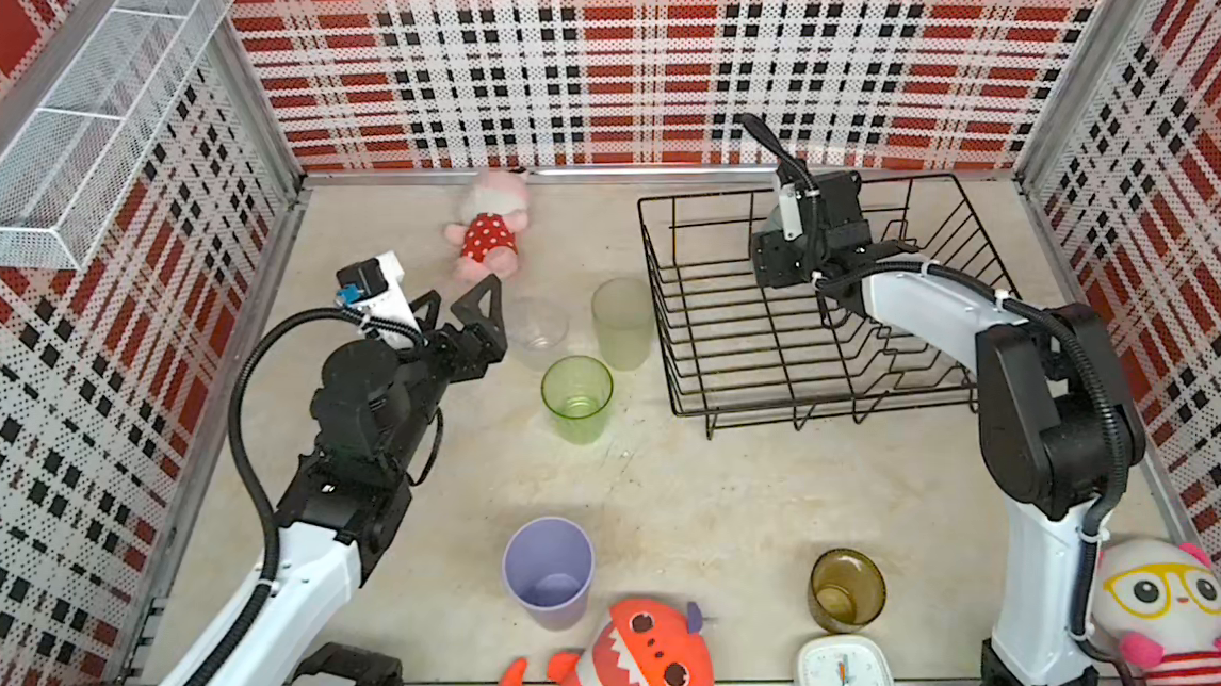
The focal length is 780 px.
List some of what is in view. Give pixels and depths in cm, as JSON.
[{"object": "olive glass cup", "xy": [846, 591], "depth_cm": 83.4}, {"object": "red shark plush toy", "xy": [652, 662], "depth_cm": 70.9}, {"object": "white kitchen scale", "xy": [849, 683], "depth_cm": 75.3}, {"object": "white wire mesh shelf", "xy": [80, 150], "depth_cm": 73.8}]
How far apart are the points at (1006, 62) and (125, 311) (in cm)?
118.8
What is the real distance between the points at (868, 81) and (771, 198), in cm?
35.1
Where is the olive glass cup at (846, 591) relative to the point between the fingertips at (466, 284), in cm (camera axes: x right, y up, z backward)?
39.6, -33.0, -5.1
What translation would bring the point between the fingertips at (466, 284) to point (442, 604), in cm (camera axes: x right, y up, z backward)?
-3.5, -34.3, -4.9
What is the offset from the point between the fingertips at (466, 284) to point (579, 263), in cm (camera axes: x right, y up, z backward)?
9.2, 1.5, -34.7
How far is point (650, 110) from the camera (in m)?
1.21
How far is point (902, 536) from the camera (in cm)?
88.0
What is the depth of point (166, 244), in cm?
95.6
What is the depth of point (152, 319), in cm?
93.4
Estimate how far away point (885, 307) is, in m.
0.71
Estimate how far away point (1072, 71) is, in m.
1.11
